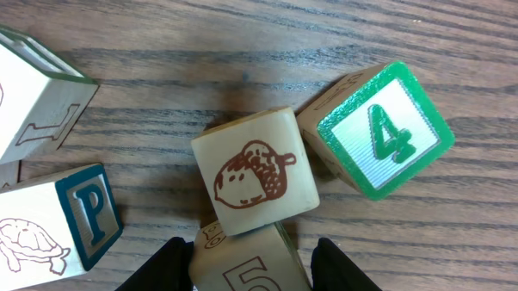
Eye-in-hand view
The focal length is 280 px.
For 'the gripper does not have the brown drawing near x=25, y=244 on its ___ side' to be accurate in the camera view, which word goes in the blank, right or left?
right
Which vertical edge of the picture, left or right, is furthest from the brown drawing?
right
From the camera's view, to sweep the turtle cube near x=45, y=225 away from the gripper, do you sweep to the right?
no
